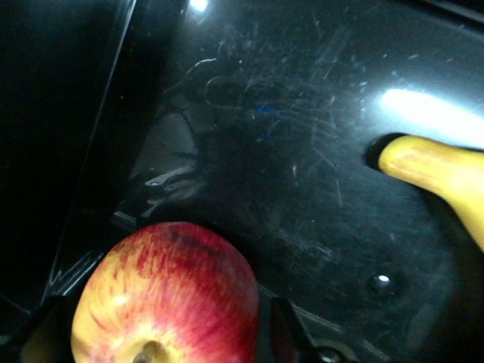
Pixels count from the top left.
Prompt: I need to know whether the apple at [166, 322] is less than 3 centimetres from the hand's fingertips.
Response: No.

